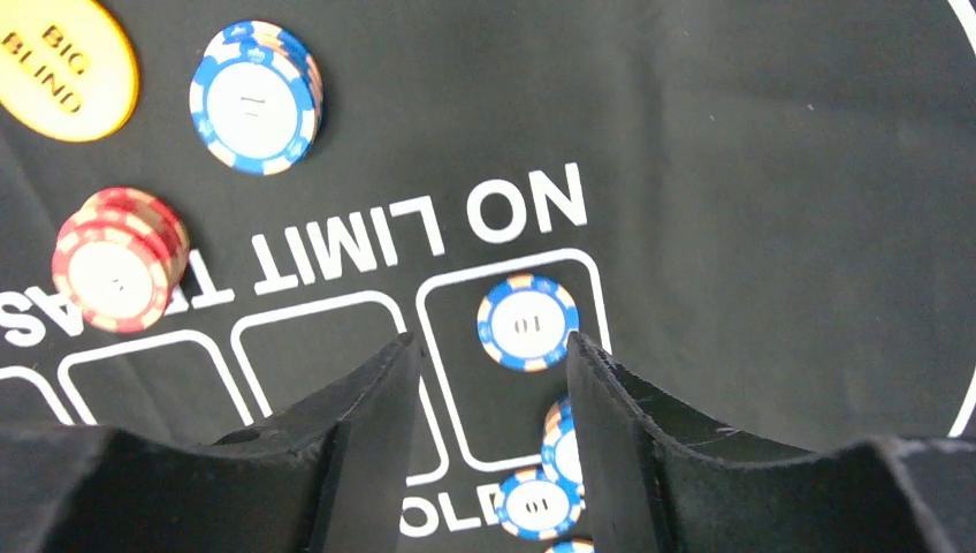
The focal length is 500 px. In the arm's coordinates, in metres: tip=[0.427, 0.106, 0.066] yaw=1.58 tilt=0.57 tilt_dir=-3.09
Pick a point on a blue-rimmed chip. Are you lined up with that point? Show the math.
Blue-rimmed chip: at (526, 311)
Where the gripper would land: (495, 320)
Gap right in the picture ≈ 0.012 m
Gap up in the picture ≈ 0.004 m
Picture right, in the arm's axes = (cos(yaw), sin(yaw)) = (cos(1.58), sin(1.58)) = (-0.009, 1.000)
Picture up, in the arm's axes = (-sin(yaw), cos(yaw)) = (-1.000, -0.009)
Move = gap right × picture right + gap up × picture up = 0.012 × (-0.009, 1.000) + 0.004 × (-1.000, -0.009) = (-0.004, 0.012) m
New position = tip + move = (0.427, 0.106) + (-0.004, 0.012) = (0.423, 0.118) m
Distance to move = √((-0.004)² + 0.012²) = 0.013 m
Lined up (within 0.02 m)? 0.013 < 0.02, so yes
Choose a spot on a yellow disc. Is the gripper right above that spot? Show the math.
Yellow disc: at (69, 68)
Where the gripper would land: (495, 320)
Gap right in the picture ≈ -0.139 m
Gap up in the picture ≈ 0.091 m
Picture right, in the arm's axes = (cos(yaw), sin(yaw)) = (cos(1.58), sin(1.58)) = (-0.009, 1.000)
Picture up, in the arm's axes = (-sin(yaw), cos(yaw)) = (-1.000, -0.009)
Move = gap right × picture right + gap up × picture up = -0.139 × (-0.009, 1.000) + 0.091 × (-1.000, -0.009) = (-0.090, -0.140) m
New position = tip + move = (0.427, 0.106) + (-0.090, -0.140) = (0.337, -0.034) m
Distance to move = √((-0.090)² + (-0.140)²) = 0.166 m
Lined up (within 0.02 m)? 0.166 ≥ 0.02, so no
